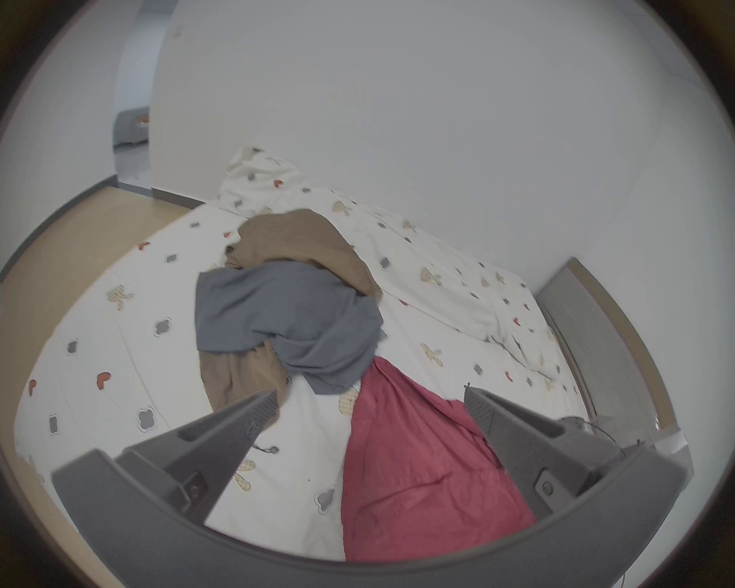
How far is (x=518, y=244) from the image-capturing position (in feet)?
3.157

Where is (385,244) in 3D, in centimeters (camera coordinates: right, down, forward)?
(6.5, -18.4, 70.2)

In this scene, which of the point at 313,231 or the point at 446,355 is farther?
the point at 446,355

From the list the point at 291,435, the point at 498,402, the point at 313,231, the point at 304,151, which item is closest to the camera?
the point at 498,402

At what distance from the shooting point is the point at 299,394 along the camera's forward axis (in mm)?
331

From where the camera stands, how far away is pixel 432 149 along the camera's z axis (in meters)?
0.745

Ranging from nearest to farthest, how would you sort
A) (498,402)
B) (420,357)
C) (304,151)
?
(498,402) < (420,357) < (304,151)

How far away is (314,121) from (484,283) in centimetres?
107.9

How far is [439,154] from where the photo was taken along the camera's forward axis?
2.477ft

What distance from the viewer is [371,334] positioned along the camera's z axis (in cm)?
36.4

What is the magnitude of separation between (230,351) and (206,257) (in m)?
0.333

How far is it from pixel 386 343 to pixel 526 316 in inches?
31.15

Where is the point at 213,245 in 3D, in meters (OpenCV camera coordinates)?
(-0.449, -0.143, 0.480)

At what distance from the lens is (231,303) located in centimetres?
30.4

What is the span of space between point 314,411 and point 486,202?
1.103 m

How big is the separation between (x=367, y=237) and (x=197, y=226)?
23.32 inches

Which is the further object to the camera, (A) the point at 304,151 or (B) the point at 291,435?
(A) the point at 304,151

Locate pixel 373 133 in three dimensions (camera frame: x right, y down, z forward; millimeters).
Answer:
(27, -721, 733)

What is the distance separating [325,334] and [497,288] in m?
0.925

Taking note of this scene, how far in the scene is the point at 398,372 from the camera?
1.381 feet

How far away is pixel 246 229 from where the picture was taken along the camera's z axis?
0.380 metres

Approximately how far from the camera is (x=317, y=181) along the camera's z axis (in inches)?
33.49

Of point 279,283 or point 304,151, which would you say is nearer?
point 279,283
